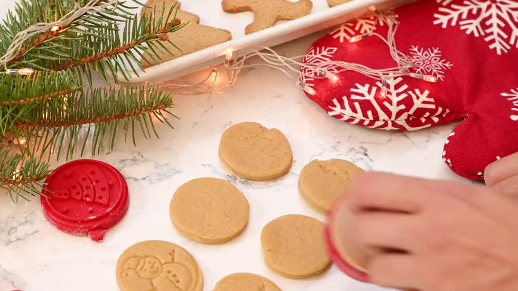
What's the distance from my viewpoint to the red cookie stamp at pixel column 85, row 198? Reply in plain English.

The red cookie stamp at pixel column 85, row 198 lies at roughly 21.5 inches from the camera.

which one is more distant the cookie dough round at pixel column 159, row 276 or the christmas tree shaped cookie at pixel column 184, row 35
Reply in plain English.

Comparing the cookie dough round at pixel column 159, row 276 with the christmas tree shaped cookie at pixel column 184, row 35, the object at greater depth is the christmas tree shaped cookie.

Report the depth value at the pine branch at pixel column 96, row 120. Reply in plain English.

The distance between the lens and the pine branch at pixel column 96, row 120 is 21.7 inches.

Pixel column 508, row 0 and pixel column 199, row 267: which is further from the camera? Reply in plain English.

Comparing pixel column 199, row 267 and pixel column 508, row 0, the more distant object is pixel column 508, row 0.

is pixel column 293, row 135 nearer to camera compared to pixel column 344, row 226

no

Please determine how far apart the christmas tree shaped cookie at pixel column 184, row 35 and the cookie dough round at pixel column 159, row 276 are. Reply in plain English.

Measured point to point, the christmas tree shaped cookie at pixel column 184, row 35 and the cookie dough round at pixel column 159, row 276 are 6.9 inches apart.

